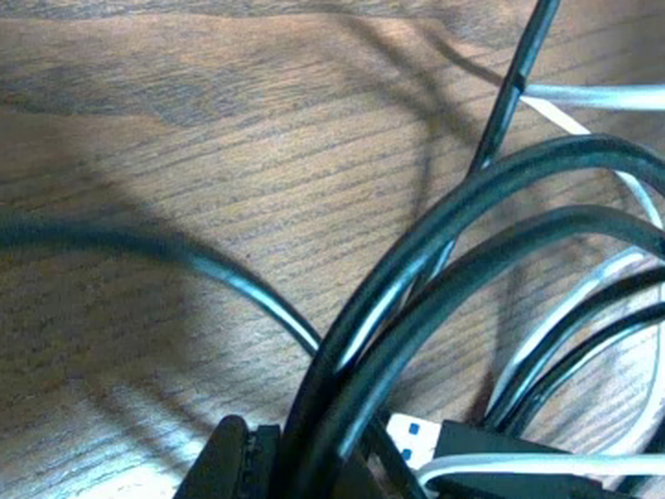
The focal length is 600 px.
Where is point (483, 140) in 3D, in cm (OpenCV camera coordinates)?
(3.9, -2.9, 16.1)

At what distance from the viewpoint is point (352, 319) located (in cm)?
7.1

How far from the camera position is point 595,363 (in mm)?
180

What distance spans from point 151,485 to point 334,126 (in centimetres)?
8.6

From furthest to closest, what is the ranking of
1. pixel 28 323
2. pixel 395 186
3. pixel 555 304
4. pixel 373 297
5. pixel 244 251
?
pixel 555 304, pixel 395 186, pixel 244 251, pixel 28 323, pixel 373 297

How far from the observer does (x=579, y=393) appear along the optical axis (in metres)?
0.177

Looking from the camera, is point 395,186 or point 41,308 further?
point 395,186

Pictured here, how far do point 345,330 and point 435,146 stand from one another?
93mm

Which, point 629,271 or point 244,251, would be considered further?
point 629,271

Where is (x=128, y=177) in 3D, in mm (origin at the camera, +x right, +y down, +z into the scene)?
(-40, -14, 113)

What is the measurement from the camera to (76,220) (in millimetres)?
108

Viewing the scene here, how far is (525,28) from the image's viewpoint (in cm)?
17.0

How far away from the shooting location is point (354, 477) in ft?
0.235

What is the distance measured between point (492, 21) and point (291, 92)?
0.067 m

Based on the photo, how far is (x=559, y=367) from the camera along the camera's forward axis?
16.3 centimetres

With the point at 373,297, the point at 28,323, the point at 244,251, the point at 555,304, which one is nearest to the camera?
the point at 373,297

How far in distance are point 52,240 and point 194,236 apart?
2.7 cm

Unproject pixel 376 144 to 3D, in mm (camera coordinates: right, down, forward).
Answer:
(10, -25, 144)

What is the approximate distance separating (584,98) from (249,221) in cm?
10.4

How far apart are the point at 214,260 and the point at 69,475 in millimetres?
49

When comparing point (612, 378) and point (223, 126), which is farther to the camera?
point (612, 378)

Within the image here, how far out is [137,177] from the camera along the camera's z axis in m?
0.114

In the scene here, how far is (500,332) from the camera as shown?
165mm
